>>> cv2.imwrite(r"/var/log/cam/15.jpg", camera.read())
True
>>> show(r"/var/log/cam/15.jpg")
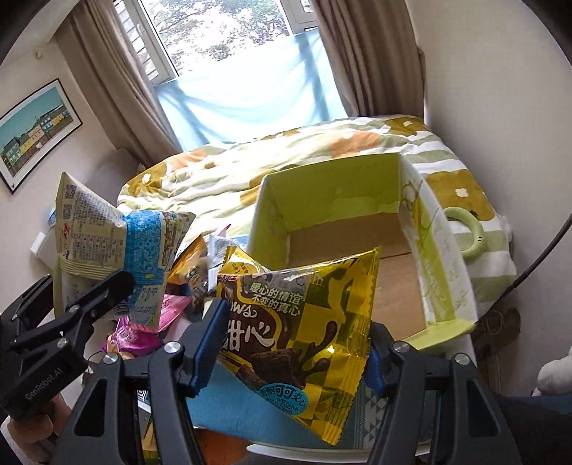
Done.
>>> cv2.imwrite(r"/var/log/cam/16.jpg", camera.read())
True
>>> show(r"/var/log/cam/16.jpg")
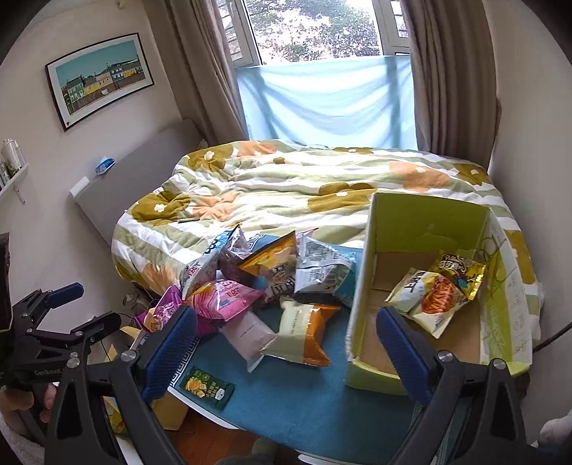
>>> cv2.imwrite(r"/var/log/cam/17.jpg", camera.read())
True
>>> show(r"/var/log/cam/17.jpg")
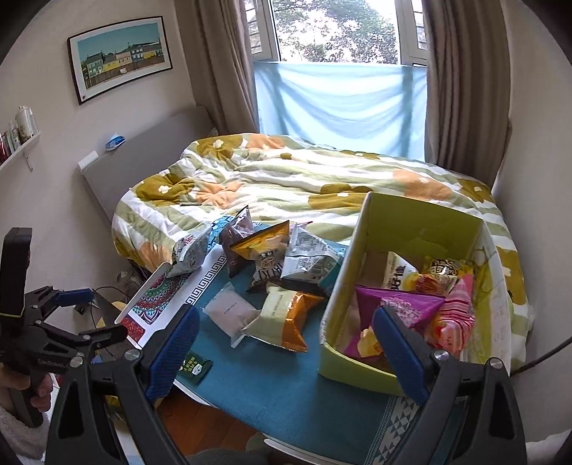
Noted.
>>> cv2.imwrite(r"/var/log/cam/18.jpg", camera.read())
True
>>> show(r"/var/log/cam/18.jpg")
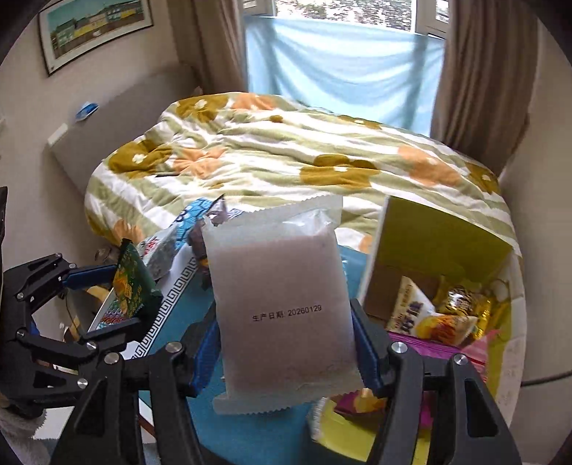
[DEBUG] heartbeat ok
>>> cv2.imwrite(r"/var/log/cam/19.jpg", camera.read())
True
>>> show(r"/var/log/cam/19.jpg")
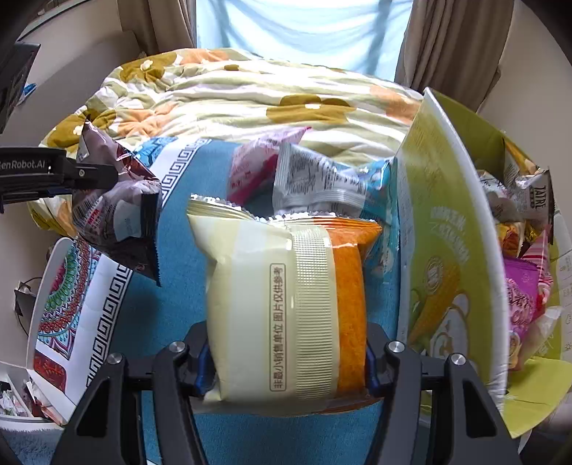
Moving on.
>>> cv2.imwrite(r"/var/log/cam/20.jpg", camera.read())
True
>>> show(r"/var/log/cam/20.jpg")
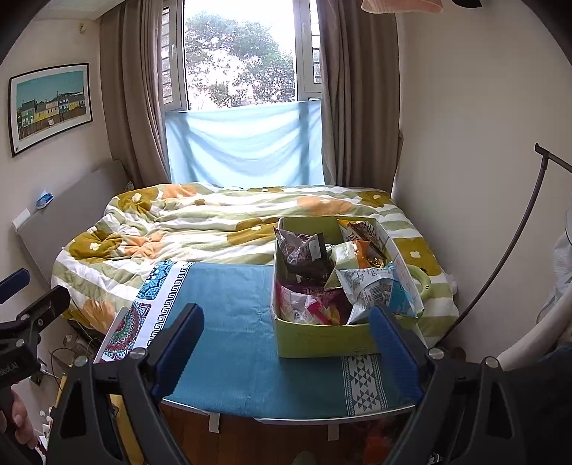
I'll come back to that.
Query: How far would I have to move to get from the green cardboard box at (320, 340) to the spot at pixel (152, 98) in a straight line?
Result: 1.726 m
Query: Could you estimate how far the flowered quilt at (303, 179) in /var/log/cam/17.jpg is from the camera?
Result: 1.026 m
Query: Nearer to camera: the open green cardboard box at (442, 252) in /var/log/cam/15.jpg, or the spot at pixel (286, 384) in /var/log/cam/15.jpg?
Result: the spot at pixel (286, 384) in /var/log/cam/15.jpg
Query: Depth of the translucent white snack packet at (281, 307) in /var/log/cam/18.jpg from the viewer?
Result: 0.076 m
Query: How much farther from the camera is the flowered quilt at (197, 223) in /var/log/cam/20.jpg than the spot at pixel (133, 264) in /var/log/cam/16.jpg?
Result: 0.257 m
